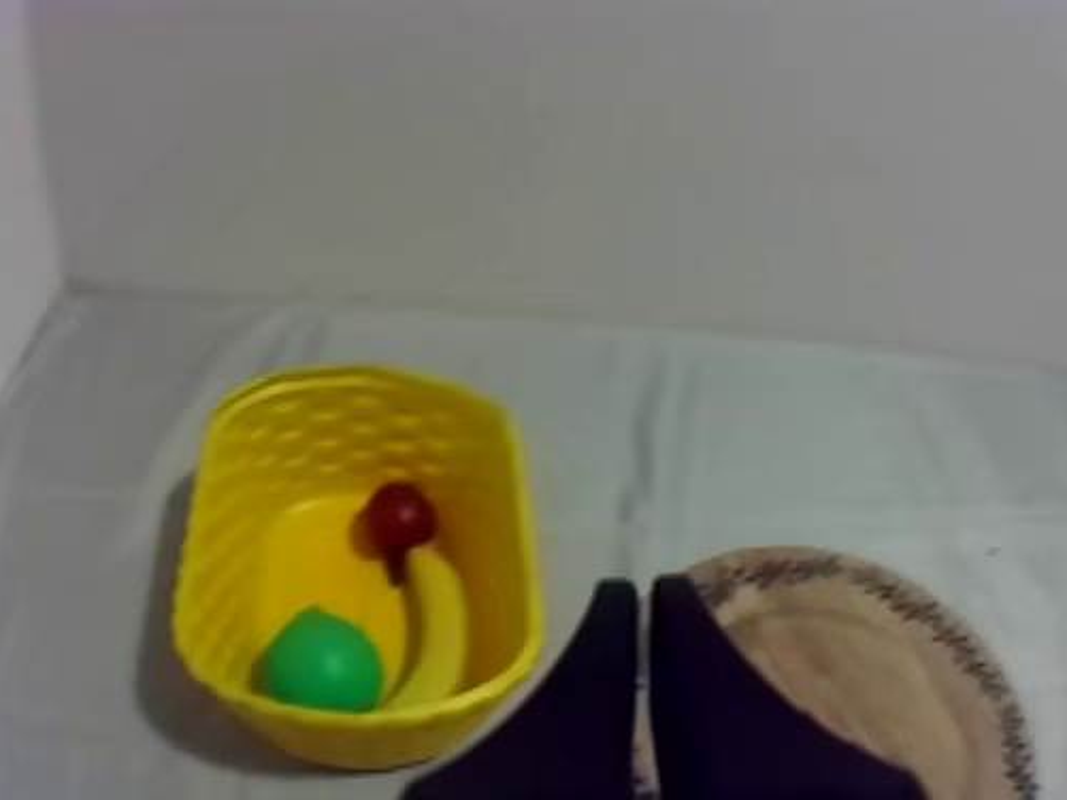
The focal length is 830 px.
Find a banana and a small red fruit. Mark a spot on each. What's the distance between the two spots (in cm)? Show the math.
Banana: pixel (435, 630), depth ≈ 49.8 cm
Small red fruit: pixel (403, 515), depth ≈ 53.1 cm
Offset in the image plane ≈ 7.4 cm
Depth offset = 53.1 − 49.8 = 3.3 cm
Straight-line distance = √(offset in the image plane² + depth offset²) = √(7.4² + 3.3²) = 8.1 cm
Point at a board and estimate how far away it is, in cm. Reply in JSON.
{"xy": [850, 658], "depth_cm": 58.1}
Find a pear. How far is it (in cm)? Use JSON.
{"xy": [320, 658], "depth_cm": 42.2}
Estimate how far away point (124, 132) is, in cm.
59.1
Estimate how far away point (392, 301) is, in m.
0.750
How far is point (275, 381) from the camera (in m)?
0.501
